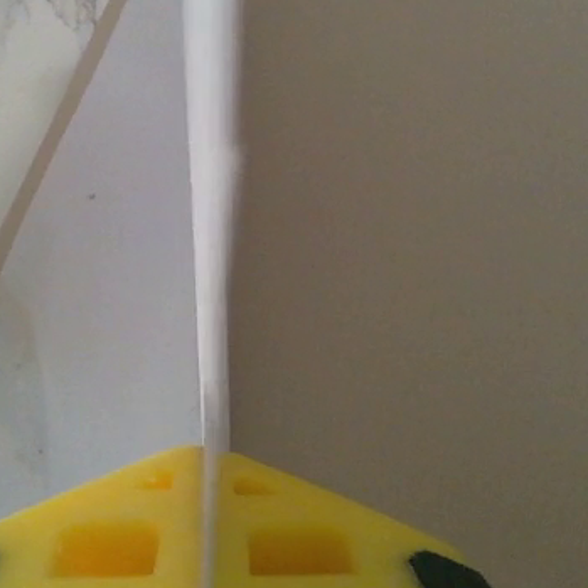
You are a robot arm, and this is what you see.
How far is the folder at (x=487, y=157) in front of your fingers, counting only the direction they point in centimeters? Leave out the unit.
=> 4.3
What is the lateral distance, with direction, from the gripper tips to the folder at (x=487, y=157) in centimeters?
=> 5.0 right
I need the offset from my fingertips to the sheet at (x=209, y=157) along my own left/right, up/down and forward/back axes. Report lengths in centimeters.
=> 0.1 right, 1.7 up and 9.3 forward
